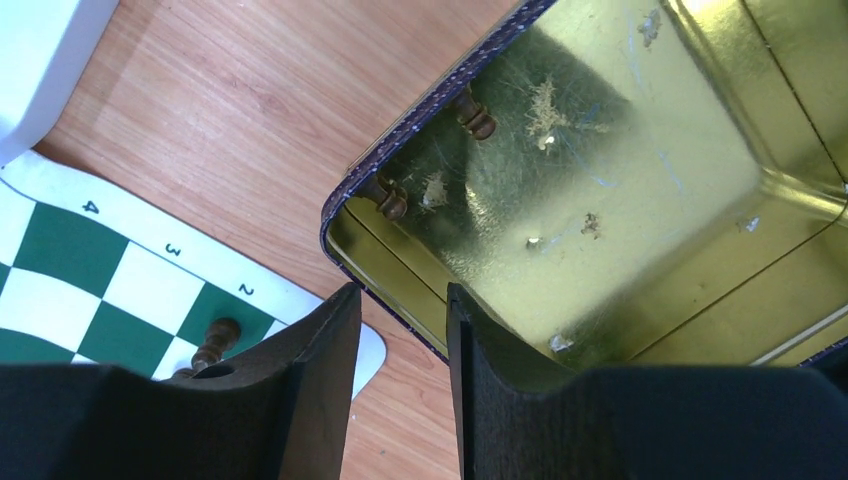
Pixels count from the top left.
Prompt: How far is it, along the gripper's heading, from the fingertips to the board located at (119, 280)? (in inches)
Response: About 1.3 in.

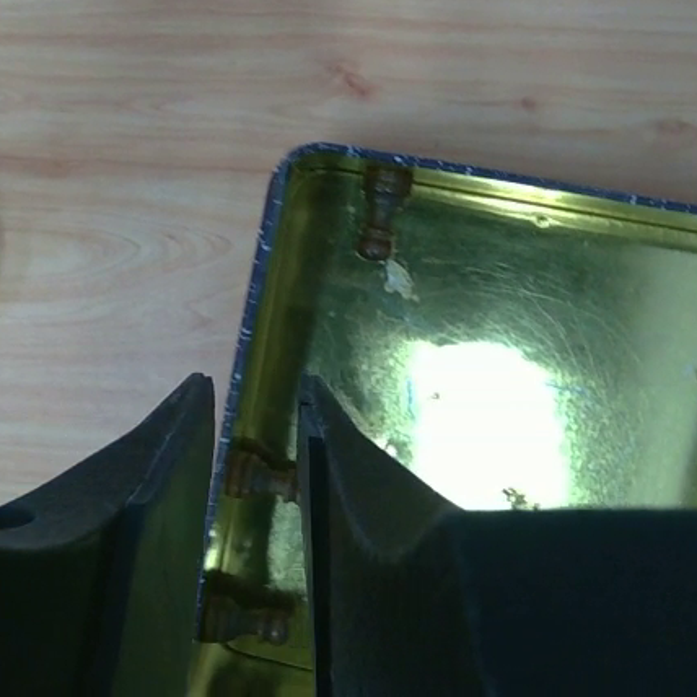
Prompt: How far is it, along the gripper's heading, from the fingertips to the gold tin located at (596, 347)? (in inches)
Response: About 2.1 in.

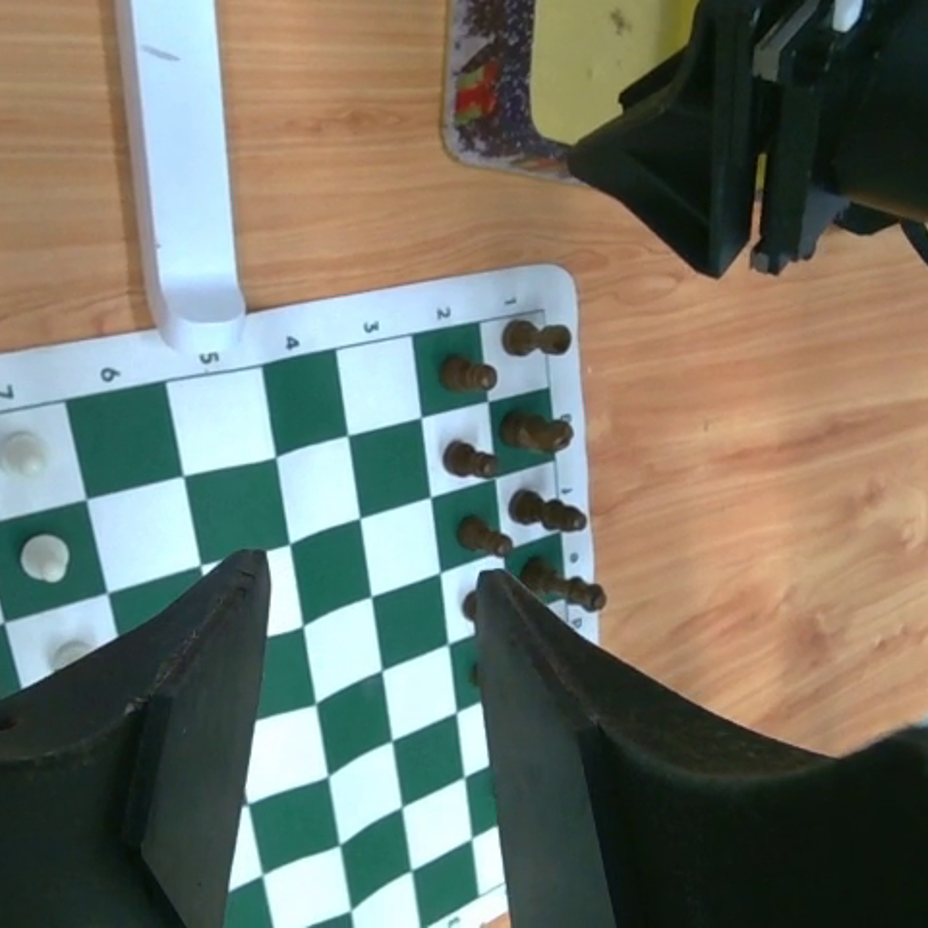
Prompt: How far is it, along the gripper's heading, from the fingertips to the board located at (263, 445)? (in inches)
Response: About 5.5 in.

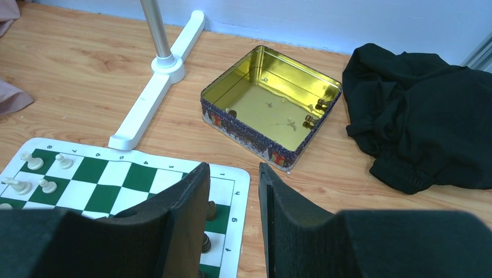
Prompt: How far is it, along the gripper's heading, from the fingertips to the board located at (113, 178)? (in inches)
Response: About 3.8 in.

